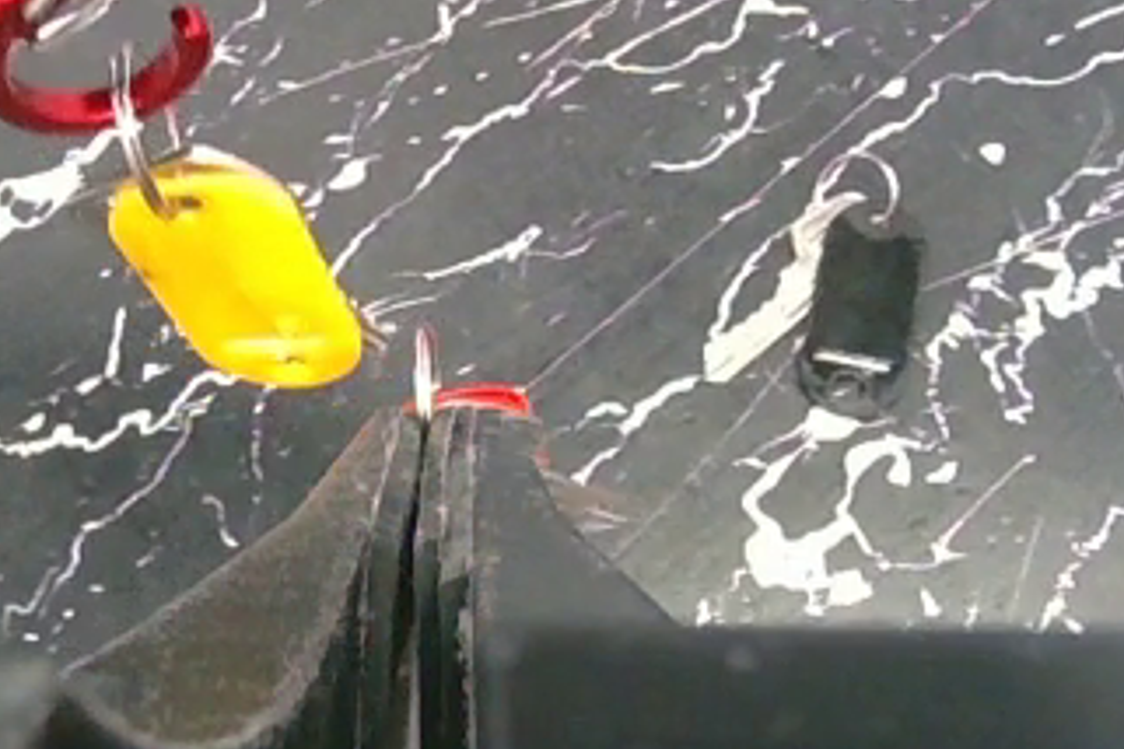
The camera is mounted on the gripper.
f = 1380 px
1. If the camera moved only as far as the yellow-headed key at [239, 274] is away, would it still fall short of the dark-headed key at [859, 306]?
yes
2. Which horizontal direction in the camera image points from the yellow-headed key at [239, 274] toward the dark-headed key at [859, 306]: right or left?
right
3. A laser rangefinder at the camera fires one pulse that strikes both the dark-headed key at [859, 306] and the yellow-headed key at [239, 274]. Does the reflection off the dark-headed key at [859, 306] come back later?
yes
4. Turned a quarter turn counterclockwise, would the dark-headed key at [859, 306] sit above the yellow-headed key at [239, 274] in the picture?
yes
